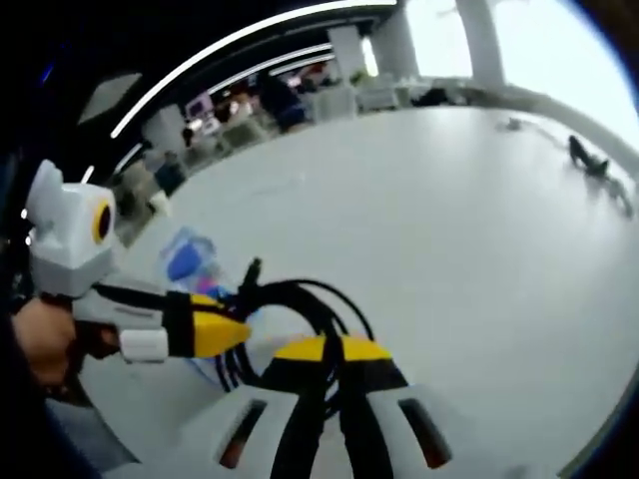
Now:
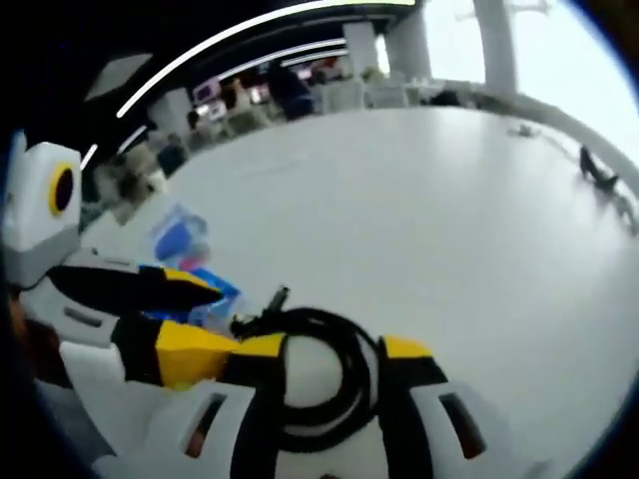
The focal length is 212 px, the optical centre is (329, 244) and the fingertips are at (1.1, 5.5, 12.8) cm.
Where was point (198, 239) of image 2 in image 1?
[207, 260]
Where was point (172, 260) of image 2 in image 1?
[188, 283]
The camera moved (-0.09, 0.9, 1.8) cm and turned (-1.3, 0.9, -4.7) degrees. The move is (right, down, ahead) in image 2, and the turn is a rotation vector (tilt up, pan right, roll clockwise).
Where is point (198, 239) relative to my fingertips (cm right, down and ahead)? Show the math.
In image 1: (207, 260)
Lens distortion: too large to triangulate
Depth by eye ≈ 27.2 cm
Right of the camera ≈ -19.4 cm
Down from the camera ≈ -0.6 cm
Offset = (right, down, depth) - fingertips = (-19.4, -0.6, 27.2) - (1.1, 5.5, 12.8) = (-20.5, -6.1, 14.4) cm
Between the fingers? no
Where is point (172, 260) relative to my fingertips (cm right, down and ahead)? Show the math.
In image 1: (188, 283)
Lens distortion: too large to triangulate
Depth by eye ≈ 24.7 cm
Right of the camera ≈ -22.9 cm
Down from the camera ≈ 2.5 cm
Offset = (right, down, depth) - fingertips = (-22.9, 2.5, 24.7) - (1.1, 5.5, 12.8) = (-24.0, -3.0, 11.9) cm
Between the fingers? no
